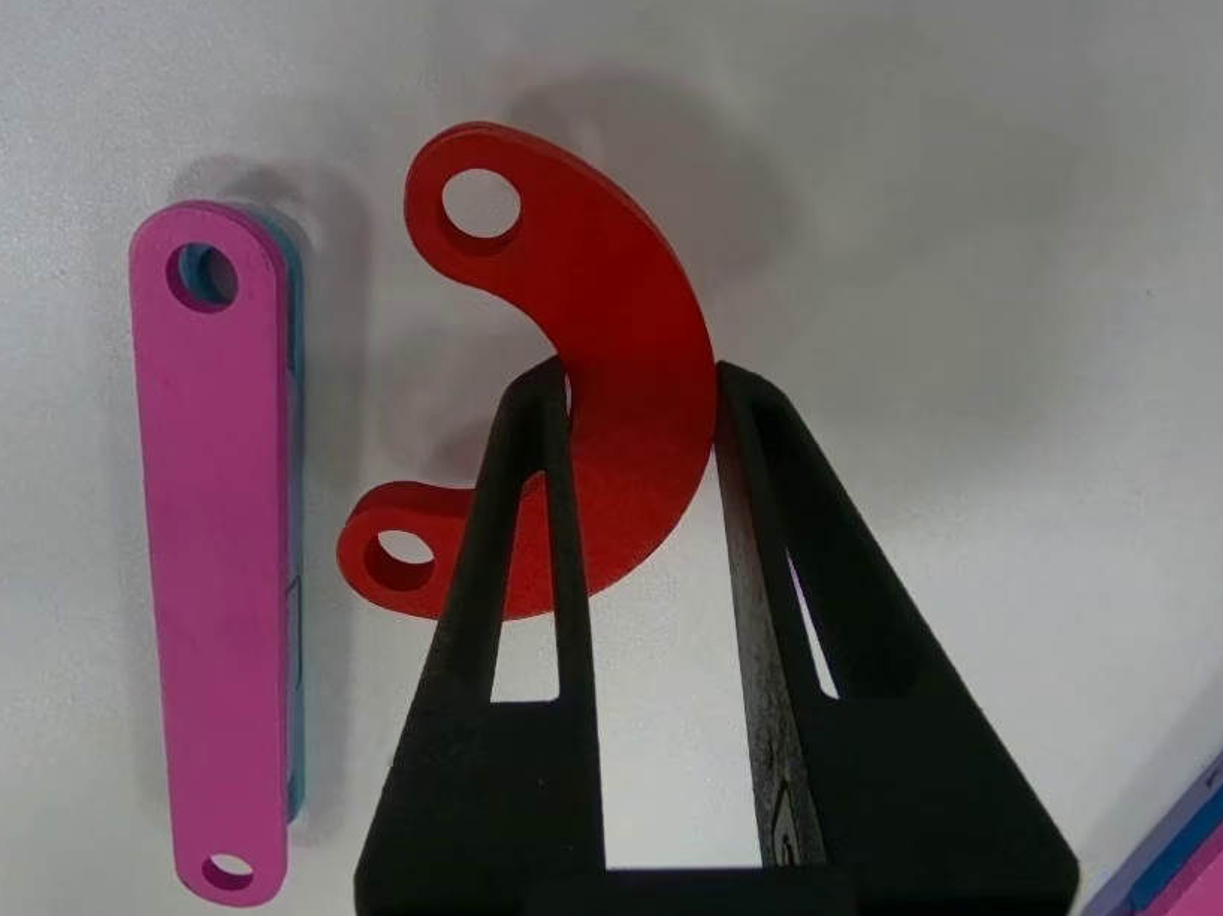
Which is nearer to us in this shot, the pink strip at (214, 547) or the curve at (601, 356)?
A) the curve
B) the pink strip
A) the curve
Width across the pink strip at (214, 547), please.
21 millimetres
